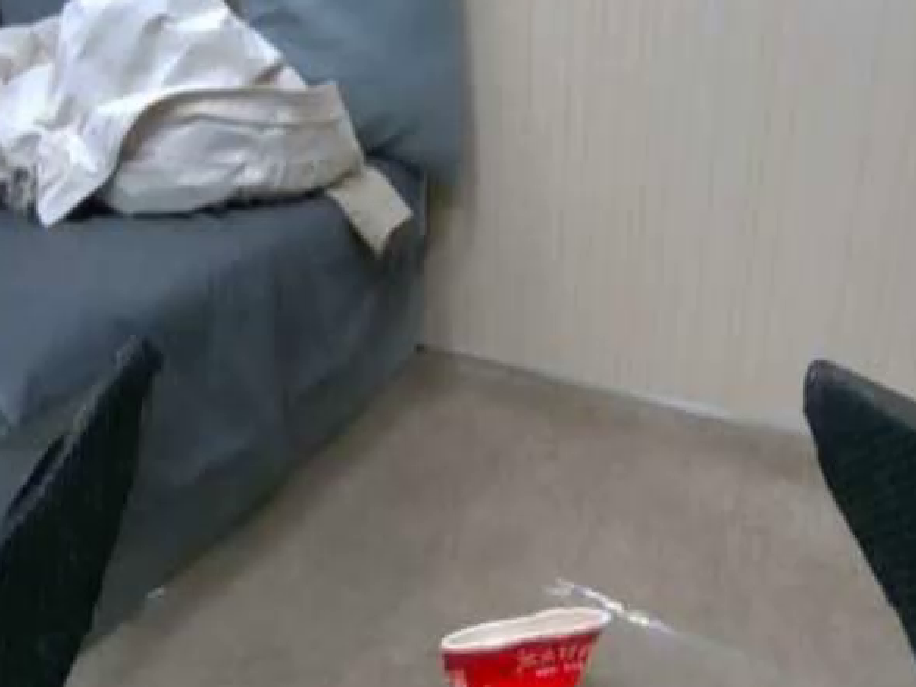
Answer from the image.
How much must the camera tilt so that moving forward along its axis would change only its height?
Around 70 degrees
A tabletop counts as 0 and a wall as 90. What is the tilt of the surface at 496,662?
Around 87 degrees
